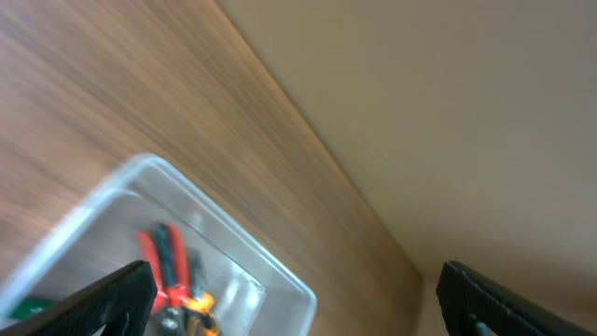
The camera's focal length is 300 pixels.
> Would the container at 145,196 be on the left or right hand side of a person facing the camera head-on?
Right
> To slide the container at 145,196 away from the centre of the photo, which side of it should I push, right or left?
Right
